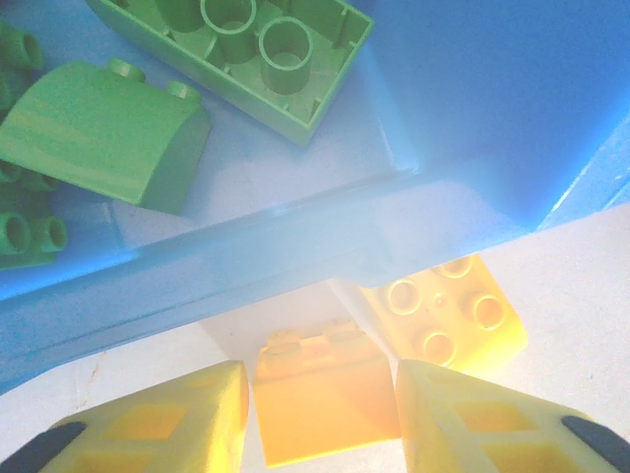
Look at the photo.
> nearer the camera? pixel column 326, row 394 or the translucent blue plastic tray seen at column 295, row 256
The translucent blue plastic tray seen at column 295, row 256.
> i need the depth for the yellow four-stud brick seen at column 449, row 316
0.101 metres.
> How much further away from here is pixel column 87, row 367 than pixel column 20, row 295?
0.050 metres.
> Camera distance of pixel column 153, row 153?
0.083 metres.
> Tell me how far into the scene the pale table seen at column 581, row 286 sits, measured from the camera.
0.126 metres.
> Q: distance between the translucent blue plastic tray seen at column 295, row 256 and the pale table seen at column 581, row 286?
0.112 metres.
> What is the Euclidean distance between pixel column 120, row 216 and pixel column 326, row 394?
0.075 metres.
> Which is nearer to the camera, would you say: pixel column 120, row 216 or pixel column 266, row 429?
Pixel column 266, row 429.
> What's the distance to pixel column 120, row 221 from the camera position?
0.111 metres.
